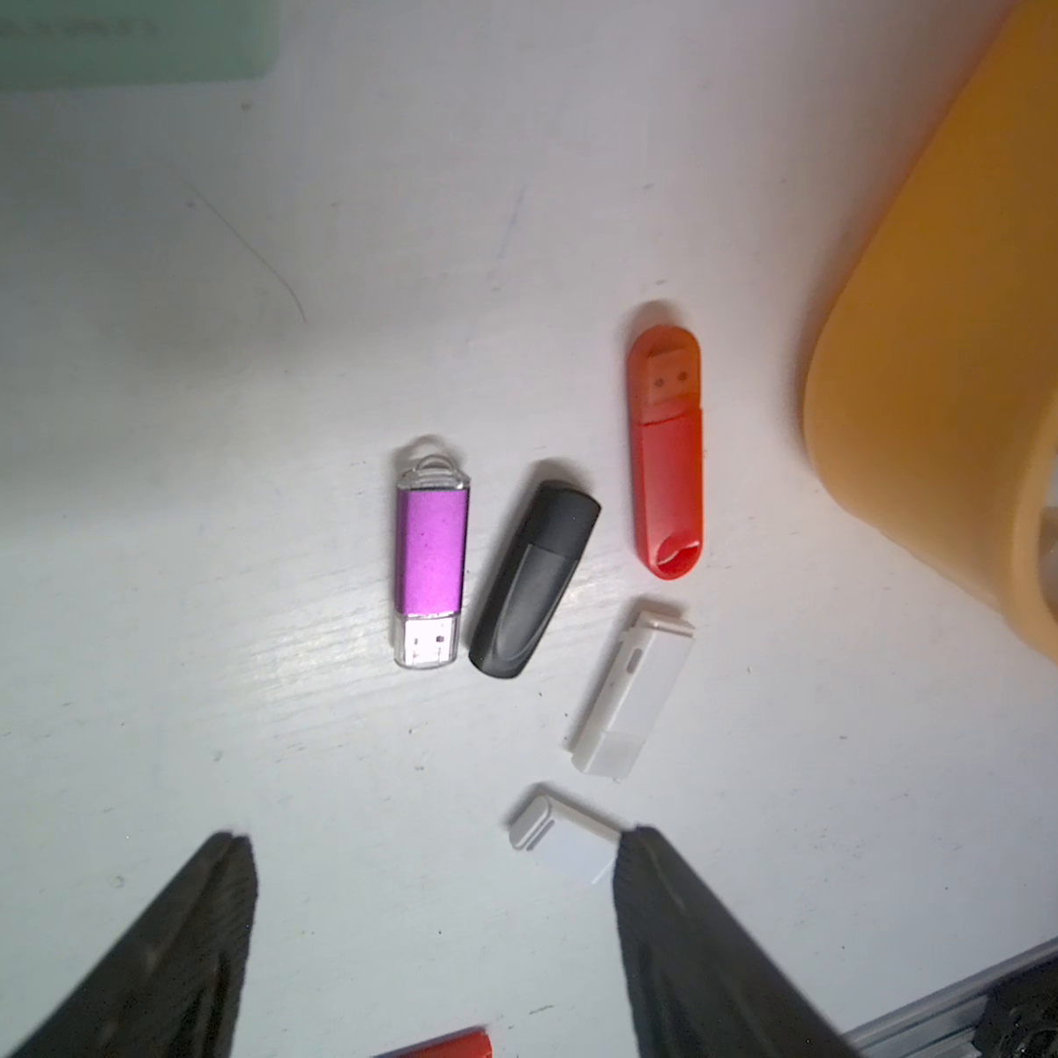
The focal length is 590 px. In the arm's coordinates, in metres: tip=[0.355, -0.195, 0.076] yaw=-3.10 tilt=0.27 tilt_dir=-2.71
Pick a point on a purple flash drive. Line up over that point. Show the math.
Purple flash drive: at (430, 549)
Where the gripper would land: (379, 633)
Error right in the picture ≈ 0.012 m
Error up in the picture ≈ 0.026 m
Picture right, in the arm's axes = (cos(yaw), sin(yaw)) = (cos(-3.10), sin(-3.10)) = (-0.999, -0.042)
Picture up, in the arm's axes = (-sin(yaw), cos(yaw)) = (0.042, -0.999)
Move = error right · picture right + error up · picture up = 0.012 · (-0.999, -0.042) + 0.026 · (0.042, -0.999) = (-0.011, -0.026) m
New position = tip + move = (0.355, -0.195) + (-0.011, -0.026) = (0.344, -0.221) m
Distance to move = √((-0.011)² + (-0.026)²) = 0.028 m
Lined up already (within 0.02 m)? 0.028 ≥ 0.02, so no
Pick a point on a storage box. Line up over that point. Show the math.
Storage box: at (933, 368)
Where the gripper would land: (379, 633)
Error right in the picture ≈ 0.112 m
Error up in the picture ≈ 0.065 m
Picture right, in the arm's axes = (cos(yaw), sin(yaw)) = (cos(-3.10), sin(-3.10)) = (-0.999, -0.042)
Picture up, in the arm's axes = (-sin(yaw), cos(yaw)) = (0.042, -0.999)
Move = error right · picture right + error up · picture up = 0.112 · (-0.999, -0.042) + 0.065 · (0.042, -0.999) = (-0.109, -0.070) m
New position = tip + move = (0.355, -0.195) + (-0.109, -0.070) = (0.246, -0.265) m
Distance to move = √((-0.109)² + (-0.070)²) = 0.130 m
Lined up already (within 0.02 m)? 0.130 ≥ 0.02, so no
